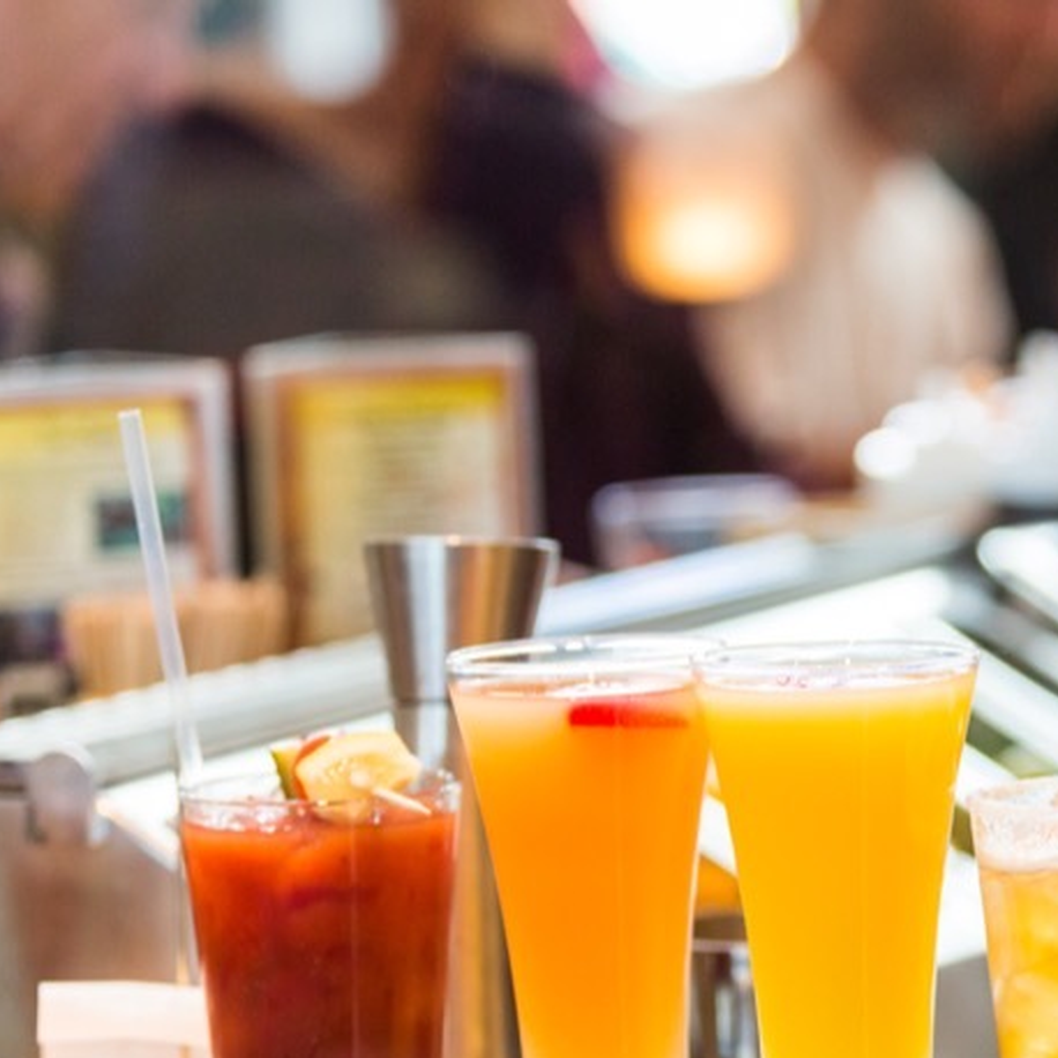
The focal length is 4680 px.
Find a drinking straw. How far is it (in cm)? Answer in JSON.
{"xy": [160, 594], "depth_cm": 138.2}
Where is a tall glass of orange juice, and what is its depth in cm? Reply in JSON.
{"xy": [842, 945], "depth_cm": 131.1}
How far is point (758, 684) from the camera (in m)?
1.301
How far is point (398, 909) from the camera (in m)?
1.356
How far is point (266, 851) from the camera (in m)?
1.338
